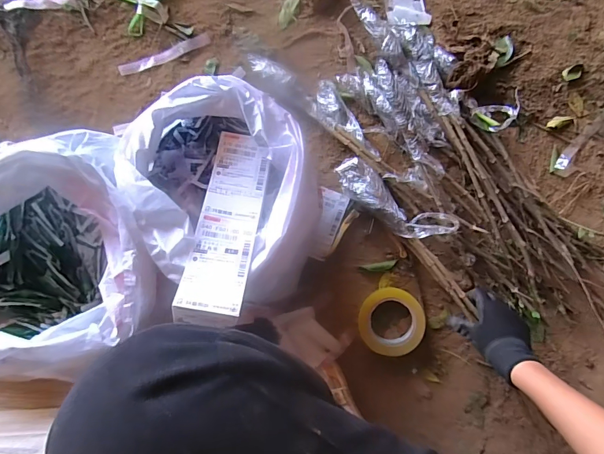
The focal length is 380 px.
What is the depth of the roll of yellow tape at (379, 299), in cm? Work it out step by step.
Opposite edges: (391, 286), (391, 357)
Physical size ≈ 12.5 cm
Size in the image = 357 - 286 = 71 px
Depth = focal length × physical size / size in the image = 380 × 12.5 / 71 = 66.9 cm
